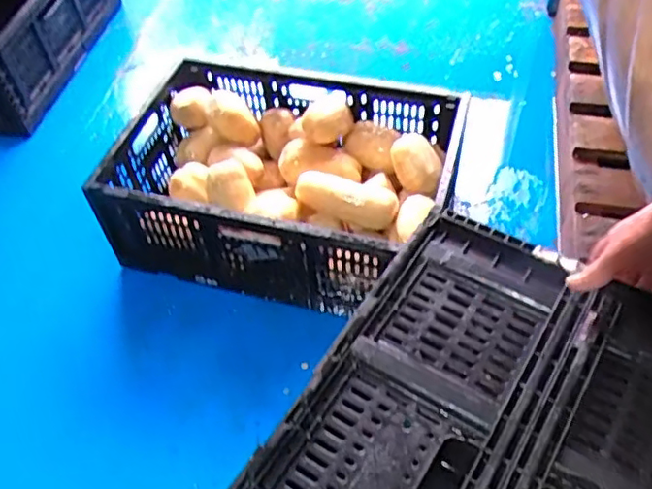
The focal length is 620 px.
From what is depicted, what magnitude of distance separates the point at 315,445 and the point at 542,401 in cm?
21.3

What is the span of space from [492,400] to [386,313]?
0.138 meters

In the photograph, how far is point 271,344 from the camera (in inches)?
45.23

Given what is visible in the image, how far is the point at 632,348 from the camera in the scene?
0.610m

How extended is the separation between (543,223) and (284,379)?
2.120 ft

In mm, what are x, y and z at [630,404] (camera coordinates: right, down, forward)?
(283, 149, 575)

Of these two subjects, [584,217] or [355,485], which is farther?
[584,217]

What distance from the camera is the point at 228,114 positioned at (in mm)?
1309

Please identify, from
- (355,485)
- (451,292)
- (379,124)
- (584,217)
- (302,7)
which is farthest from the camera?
(302,7)

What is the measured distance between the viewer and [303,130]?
1.285 meters

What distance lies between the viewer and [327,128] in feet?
4.004

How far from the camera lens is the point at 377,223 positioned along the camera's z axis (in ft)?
3.833

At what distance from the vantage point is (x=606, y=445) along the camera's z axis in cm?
55.1

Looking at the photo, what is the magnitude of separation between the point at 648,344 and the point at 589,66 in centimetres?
99.9

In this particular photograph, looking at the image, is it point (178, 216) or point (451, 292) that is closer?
point (451, 292)

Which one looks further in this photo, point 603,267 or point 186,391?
point 186,391

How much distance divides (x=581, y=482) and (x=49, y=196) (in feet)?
4.334

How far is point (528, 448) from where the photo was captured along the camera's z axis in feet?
1.776

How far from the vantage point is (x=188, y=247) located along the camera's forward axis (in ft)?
3.986

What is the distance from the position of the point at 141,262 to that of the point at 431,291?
749mm

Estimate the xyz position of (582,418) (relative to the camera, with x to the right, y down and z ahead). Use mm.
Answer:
(234, 159, 562)

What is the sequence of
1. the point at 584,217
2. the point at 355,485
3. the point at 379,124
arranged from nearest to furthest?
the point at 355,485, the point at 584,217, the point at 379,124

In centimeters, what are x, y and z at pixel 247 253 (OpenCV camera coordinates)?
(-14.4, 1.7, 114.0)
